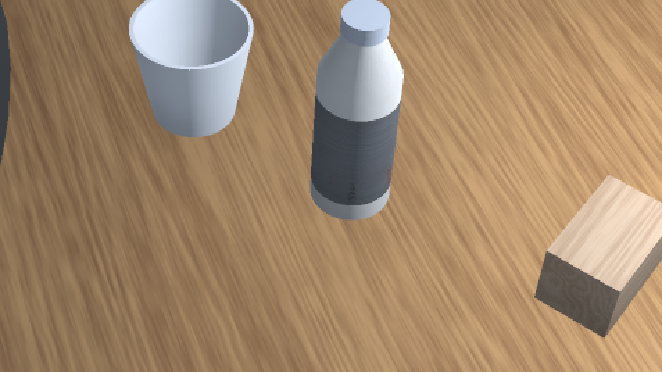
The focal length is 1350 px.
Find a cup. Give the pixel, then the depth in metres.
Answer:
(192,42), 0.979 metres

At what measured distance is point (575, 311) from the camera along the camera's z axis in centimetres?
86.6

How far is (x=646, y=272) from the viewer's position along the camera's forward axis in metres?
0.88

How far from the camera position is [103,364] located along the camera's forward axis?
0.83 metres

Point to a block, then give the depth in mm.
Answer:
(605,256), 847 mm

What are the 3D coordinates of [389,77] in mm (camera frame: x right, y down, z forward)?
(36, -68, 839)

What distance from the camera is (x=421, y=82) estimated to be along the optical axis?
1015mm

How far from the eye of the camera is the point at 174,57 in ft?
3.22

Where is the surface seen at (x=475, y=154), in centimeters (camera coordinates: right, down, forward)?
(10.4, -2.2, 96.8)

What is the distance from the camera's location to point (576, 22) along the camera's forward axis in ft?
3.51

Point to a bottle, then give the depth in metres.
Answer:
(355, 115), 0.846 metres

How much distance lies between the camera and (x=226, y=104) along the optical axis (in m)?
0.95

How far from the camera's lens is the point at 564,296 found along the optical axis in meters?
0.86
